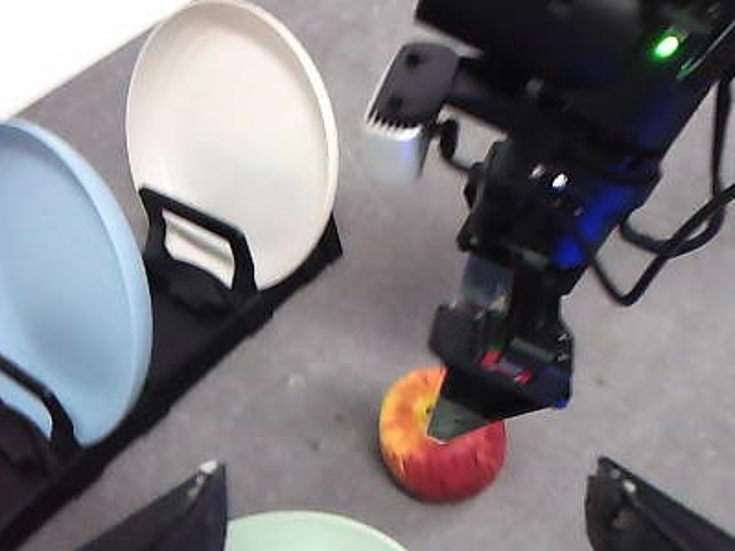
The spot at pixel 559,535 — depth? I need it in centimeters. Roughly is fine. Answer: 45 cm
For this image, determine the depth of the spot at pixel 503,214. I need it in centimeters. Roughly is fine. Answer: 32 cm
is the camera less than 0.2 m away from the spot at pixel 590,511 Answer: Yes
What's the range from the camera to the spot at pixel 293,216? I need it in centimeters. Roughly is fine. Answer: 58 cm
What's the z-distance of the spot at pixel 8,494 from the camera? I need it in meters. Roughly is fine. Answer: 0.52 m
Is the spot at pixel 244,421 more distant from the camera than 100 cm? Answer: No
